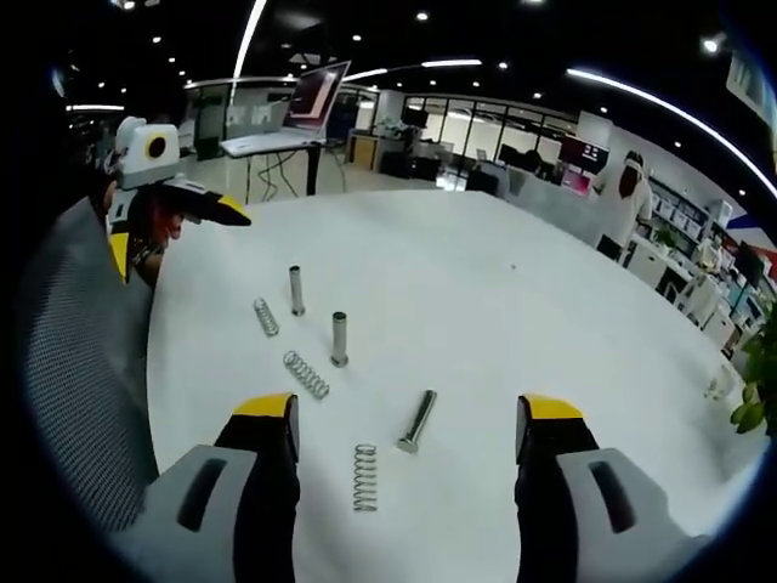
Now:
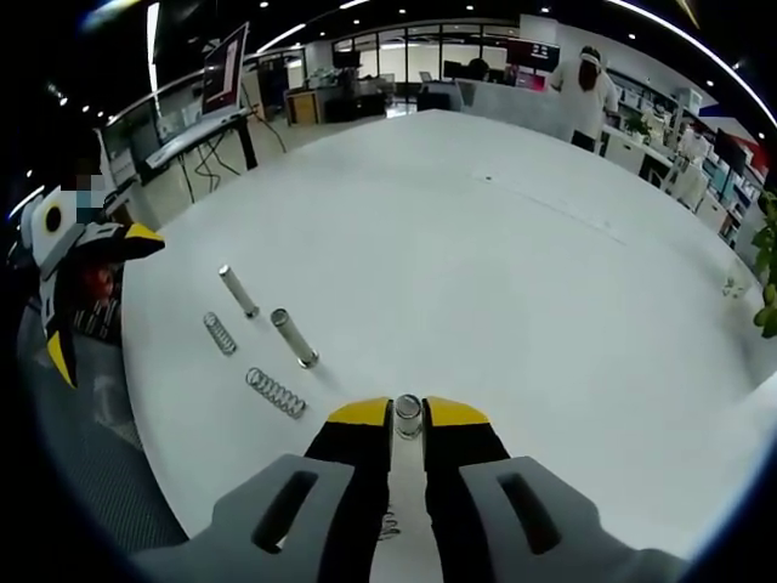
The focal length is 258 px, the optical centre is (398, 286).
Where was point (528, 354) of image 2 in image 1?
[513, 403]
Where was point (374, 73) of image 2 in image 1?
[436, 138]
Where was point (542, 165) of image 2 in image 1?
[563, 264]
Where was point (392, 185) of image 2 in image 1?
[434, 251]
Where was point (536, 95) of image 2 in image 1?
[577, 196]
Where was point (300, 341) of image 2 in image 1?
[342, 343]
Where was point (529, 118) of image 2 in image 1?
[565, 218]
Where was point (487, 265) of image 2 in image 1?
[496, 332]
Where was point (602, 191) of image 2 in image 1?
[612, 295]
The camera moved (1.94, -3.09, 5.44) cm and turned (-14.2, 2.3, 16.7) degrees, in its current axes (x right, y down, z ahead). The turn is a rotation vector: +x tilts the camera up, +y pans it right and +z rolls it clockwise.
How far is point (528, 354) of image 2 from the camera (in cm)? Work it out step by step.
Same point in image 1: (513, 403)
Lens distortion: too large to triangulate
Depth ≈ 18.1 cm
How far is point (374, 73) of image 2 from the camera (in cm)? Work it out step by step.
Same point in image 1: (436, 138)
Lens distortion: too large to triangulate
Depth ≈ 401.3 cm
